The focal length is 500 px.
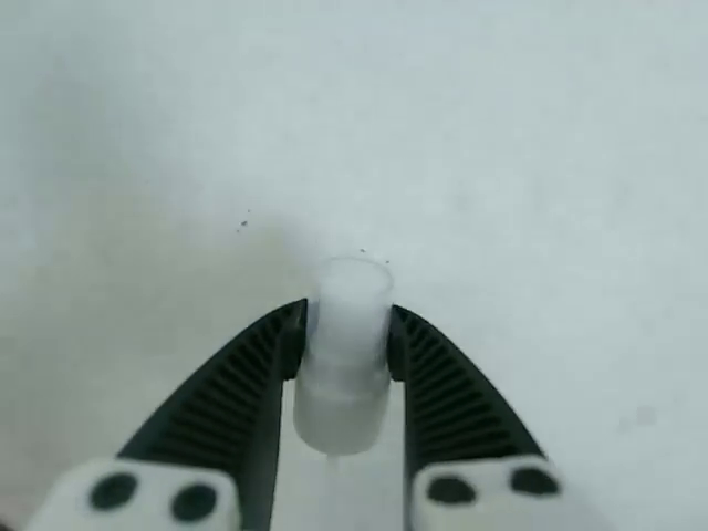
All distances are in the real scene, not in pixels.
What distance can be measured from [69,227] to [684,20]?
7.36 inches

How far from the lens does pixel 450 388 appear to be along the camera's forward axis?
10.1 cm

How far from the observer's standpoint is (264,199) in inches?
6.05

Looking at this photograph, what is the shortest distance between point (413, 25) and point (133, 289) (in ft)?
0.392

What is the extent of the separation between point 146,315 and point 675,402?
0.596 feet

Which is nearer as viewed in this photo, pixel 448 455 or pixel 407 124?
pixel 448 455

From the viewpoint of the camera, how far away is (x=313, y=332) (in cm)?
13.2

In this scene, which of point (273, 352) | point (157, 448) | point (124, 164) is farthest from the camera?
point (124, 164)

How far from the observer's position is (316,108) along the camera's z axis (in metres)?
0.143

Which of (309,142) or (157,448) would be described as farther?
(309,142)

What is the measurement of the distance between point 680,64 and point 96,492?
0.163m

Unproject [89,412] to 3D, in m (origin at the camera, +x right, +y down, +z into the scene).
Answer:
(-0.101, 0.053, 0.182)

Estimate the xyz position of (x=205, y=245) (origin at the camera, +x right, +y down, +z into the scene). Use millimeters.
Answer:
(-51, -7, 160)

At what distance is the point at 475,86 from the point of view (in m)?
0.139

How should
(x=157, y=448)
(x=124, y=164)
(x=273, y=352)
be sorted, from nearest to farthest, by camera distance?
(x=157, y=448)
(x=273, y=352)
(x=124, y=164)

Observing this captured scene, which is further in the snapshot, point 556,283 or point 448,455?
point 556,283

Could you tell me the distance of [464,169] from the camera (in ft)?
0.486

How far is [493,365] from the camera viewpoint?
0.169 m

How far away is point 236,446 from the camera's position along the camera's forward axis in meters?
0.087

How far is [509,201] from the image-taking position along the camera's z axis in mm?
151

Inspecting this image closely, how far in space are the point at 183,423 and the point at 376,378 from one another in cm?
5.7

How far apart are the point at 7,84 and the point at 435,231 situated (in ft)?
0.441

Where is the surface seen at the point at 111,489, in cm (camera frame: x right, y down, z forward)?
(-3.7, 3.3, 7.4)
